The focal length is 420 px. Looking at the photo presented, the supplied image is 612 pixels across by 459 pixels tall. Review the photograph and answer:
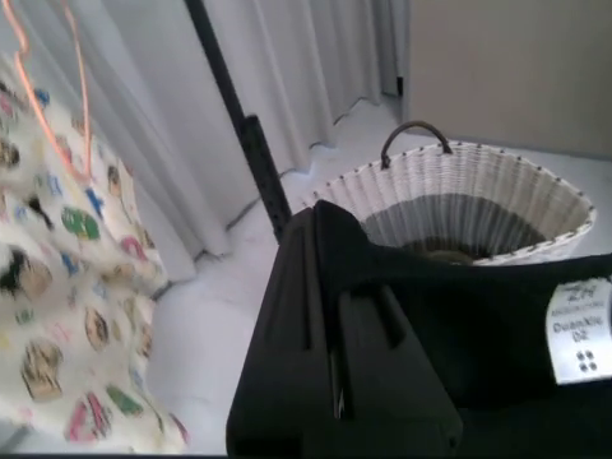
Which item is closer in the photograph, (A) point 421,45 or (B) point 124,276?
(B) point 124,276

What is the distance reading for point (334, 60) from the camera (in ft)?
5.740

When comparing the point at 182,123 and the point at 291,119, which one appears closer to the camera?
the point at 182,123

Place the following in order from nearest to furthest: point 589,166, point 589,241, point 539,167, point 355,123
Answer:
point 539,167 < point 589,241 < point 589,166 < point 355,123

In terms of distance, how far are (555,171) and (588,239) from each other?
305 mm

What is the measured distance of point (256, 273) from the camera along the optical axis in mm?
1374

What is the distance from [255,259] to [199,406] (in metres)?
0.507

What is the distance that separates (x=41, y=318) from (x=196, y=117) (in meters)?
1.032

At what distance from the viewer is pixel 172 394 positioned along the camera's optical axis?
3.703 feet

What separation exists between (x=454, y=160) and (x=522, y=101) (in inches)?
28.37

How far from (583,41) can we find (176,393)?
1532 millimetres

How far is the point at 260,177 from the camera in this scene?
66.0cm

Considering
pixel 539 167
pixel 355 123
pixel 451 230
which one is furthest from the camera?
pixel 355 123

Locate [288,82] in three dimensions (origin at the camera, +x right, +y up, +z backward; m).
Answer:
(-0.066, 0.542, -1.527)

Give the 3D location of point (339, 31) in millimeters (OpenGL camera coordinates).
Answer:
(136, 814, -1708)

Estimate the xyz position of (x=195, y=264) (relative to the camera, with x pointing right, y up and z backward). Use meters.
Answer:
(-0.394, -0.126, -1.452)

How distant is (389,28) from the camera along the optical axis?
176.3 centimetres

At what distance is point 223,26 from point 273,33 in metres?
0.210

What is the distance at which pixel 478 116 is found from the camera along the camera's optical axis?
5.044 ft

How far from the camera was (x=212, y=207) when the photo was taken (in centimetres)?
142.6

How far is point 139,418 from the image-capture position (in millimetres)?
399

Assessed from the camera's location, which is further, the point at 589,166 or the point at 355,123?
the point at 355,123

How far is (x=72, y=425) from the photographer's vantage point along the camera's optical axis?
0.323 meters
